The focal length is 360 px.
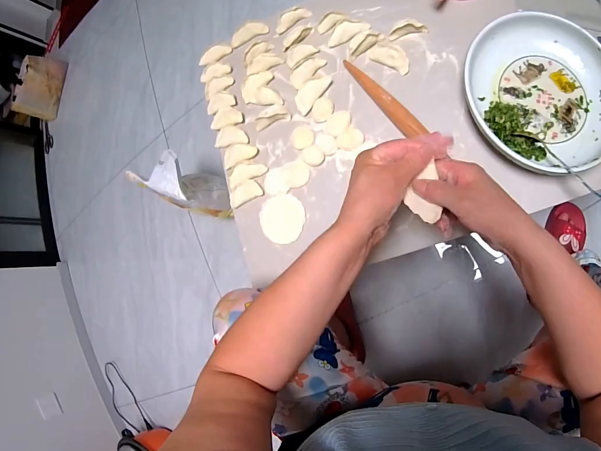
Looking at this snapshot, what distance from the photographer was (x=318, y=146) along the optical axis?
1.784ft

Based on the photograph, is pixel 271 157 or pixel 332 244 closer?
pixel 332 244

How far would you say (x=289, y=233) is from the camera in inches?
22.03

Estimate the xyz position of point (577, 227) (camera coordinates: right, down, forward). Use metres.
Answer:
(0.615, 0.001, 0.631)

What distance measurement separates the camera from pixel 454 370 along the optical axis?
30.94 inches

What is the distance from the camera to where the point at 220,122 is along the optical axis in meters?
0.610

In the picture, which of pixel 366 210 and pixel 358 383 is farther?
pixel 358 383

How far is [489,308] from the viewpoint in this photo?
0.741 m

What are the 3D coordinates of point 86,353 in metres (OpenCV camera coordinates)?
(-0.922, 0.532, 1.265)

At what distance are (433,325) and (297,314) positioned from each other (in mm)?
572

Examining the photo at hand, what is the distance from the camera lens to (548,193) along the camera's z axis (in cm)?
42.0

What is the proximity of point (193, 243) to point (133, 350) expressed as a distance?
539 millimetres

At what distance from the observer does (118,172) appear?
121.6 cm

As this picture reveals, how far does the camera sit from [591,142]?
0.371 meters

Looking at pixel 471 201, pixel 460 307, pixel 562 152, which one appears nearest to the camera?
pixel 471 201

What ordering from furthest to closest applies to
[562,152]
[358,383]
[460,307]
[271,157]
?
[460,307]
[271,157]
[358,383]
[562,152]

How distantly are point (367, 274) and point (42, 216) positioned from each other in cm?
144.7

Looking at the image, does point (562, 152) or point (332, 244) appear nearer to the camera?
point (332, 244)

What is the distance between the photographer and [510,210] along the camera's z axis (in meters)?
0.282

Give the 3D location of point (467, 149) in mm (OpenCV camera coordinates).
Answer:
(234, -108, 462)

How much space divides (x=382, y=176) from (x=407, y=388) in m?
0.304

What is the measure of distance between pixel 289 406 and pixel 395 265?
48.4 centimetres

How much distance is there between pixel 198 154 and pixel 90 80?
2.761 ft
